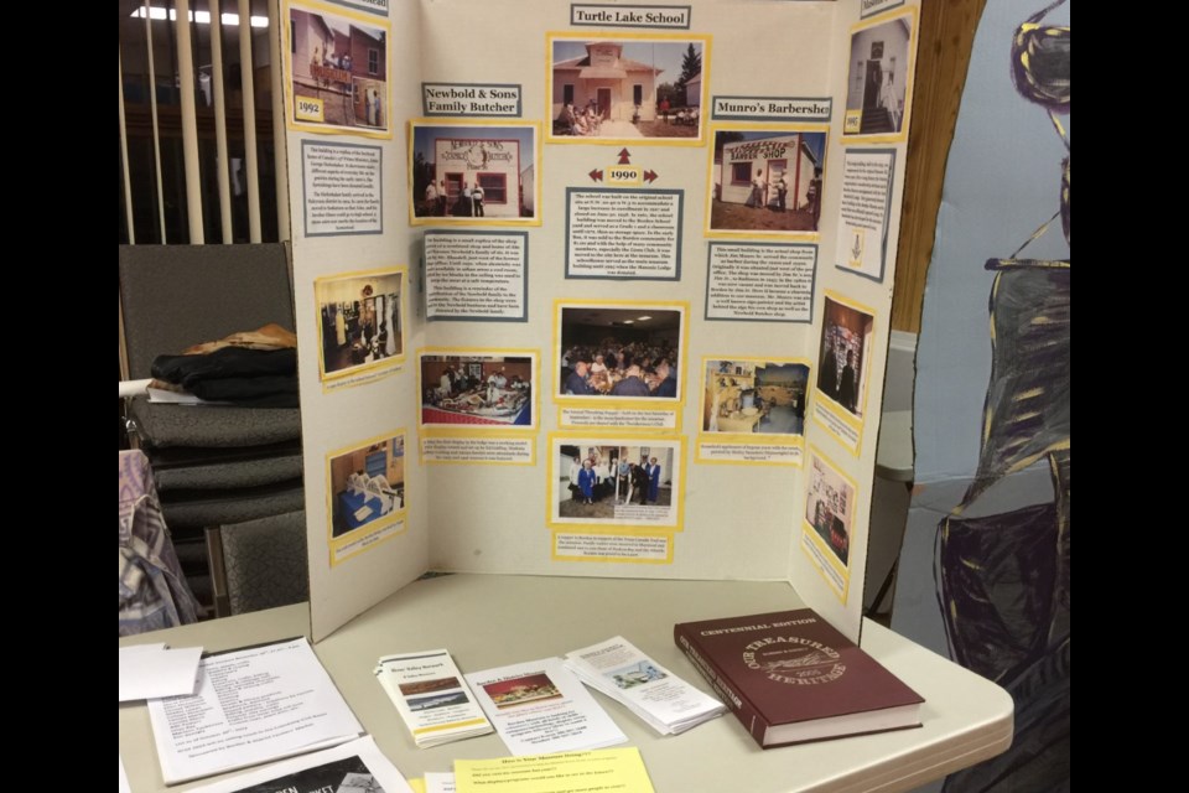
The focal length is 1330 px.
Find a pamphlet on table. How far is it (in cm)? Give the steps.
Location: (543, 709)
Edge pixels: (467, 679), (627, 740)
Size in the image = sqrt((627 - 467)^2 + (740 - 679)^2) = 171 px
Actual size ≈ 19.1 cm
Distance = focal length * actual size / size in the image = 1330 * 19.1 / 171 = 148.6 cm
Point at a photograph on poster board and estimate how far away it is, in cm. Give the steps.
Location: (627, 88)
Edge pixels: (549, 91), (705, 87)
Size in the image = sqrt((705 - 549)^2 + (91 - 87)^2) = 156 px
Actual size ≈ 19.6 cm
Distance = focal length * actual size / size in the image = 1330 * 19.6 / 156 = 167.1 cm
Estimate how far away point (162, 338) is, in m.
3.22
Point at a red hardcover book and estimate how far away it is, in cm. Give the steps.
Location: (797, 678)
Edge pixels: (673, 636), (918, 718)
Size in the image = sqrt((918 - 673)^2 + (718 - 636)^2) = 258 px
Actual size ≈ 29.4 cm
Distance = focal length * actual size / size in the image = 1330 * 29.4 / 258 = 151.6 cm
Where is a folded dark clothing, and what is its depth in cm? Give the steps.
Location: (224, 364)
Edge pixels: (152, 369), (296, 359)
Size in the image = sqrt((296 - 152)^2 + (369 - 359)^2) = 144 px
Actual size ≈ 32.3 cm
Distance = focal length * actual size / size in the image = 1330 * 32.3 / 144 = 298.3 cm
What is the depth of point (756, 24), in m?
1.65
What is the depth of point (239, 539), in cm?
186.8
